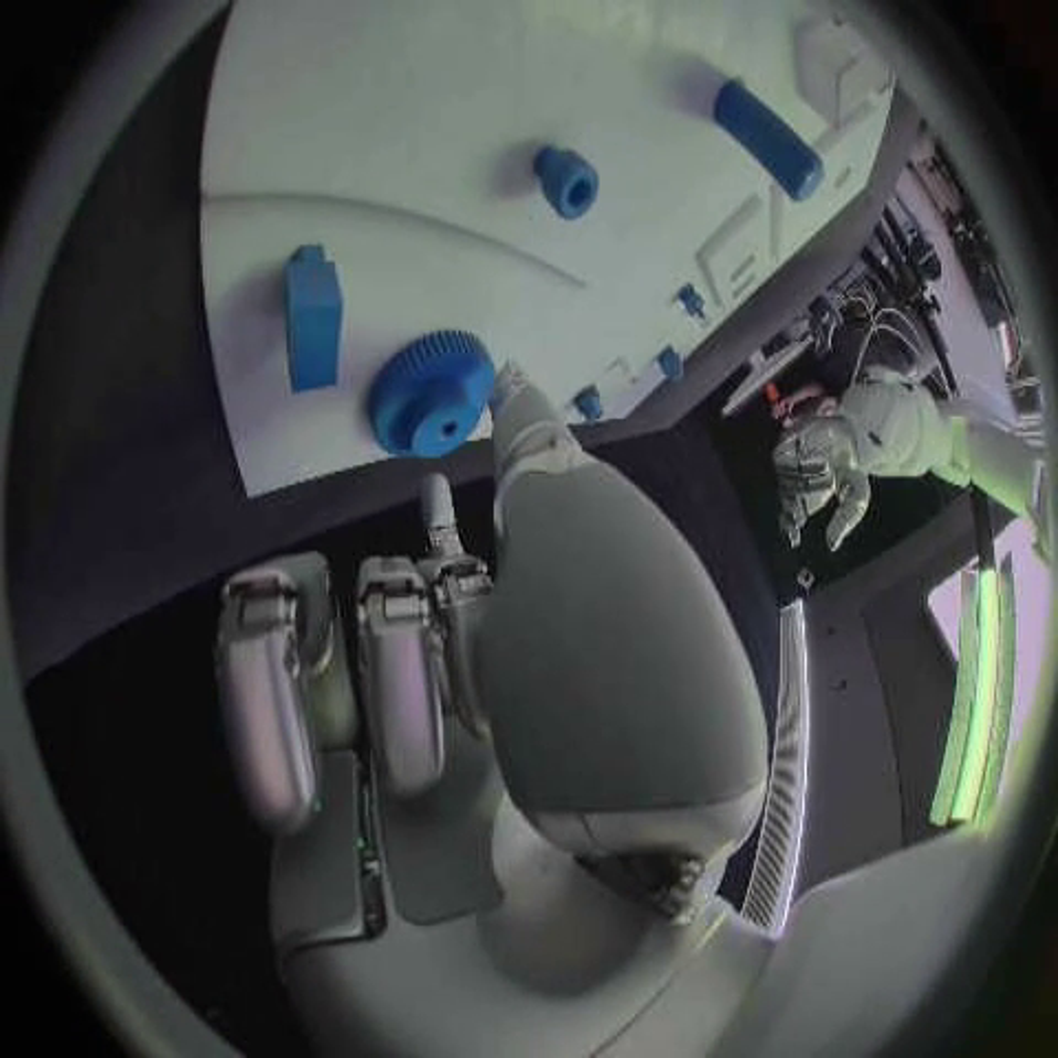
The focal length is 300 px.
Where should a robot be, right or left of the blue block seen at <316, 316>, to push it away from the side edge of the picture it's nearest?
=> Left
Making a collage where they overlap and the real depth order is kept, which of the blue block seen at <316, 316> or the gear goes behind?
=> The gear
